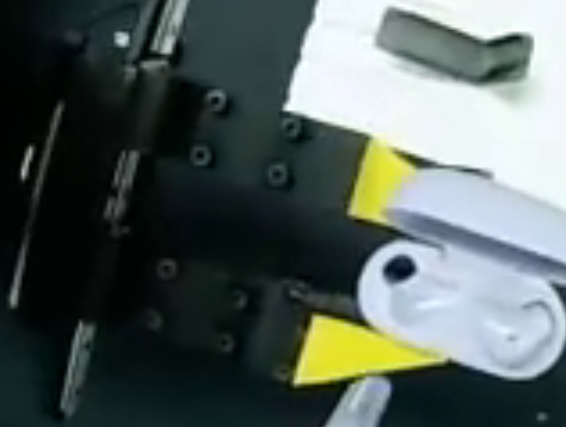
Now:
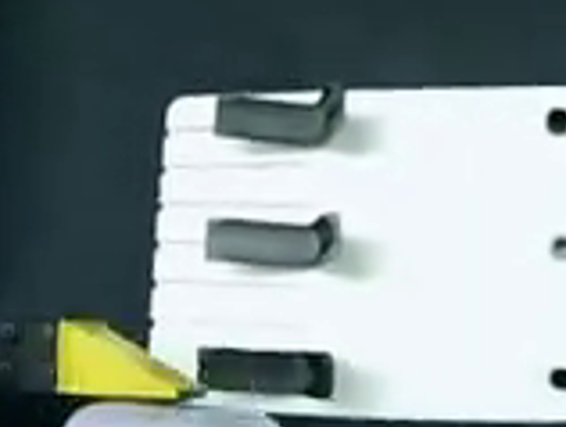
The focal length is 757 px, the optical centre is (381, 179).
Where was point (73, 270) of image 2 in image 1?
[215, 26]
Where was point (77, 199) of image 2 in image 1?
out of view
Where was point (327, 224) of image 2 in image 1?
[517, 44]
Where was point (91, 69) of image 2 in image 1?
out of view
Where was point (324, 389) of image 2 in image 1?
hidden
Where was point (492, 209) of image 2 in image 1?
out of view
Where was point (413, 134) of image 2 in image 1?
out of view
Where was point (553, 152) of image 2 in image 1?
out of view
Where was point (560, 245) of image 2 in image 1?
out of view
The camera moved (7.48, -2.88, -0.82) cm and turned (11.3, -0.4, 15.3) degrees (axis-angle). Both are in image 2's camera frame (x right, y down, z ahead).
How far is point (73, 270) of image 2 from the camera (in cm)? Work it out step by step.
In image 1: (215, 26)
Lens distortion: too large to triangulate
Depth ≈ 38.7 cm
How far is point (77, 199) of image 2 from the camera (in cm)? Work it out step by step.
In image 1: out of view, so can't triangulate
Depth ≈ 39.7 cm
